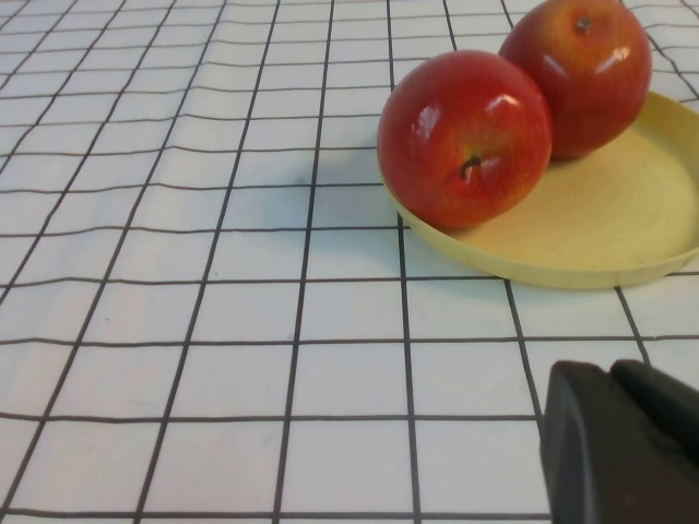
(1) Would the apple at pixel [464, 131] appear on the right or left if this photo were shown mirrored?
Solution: left
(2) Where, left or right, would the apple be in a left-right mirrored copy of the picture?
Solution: left
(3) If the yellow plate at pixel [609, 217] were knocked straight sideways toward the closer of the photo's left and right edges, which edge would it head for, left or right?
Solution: right
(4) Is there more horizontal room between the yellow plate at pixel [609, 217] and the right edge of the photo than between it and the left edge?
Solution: no
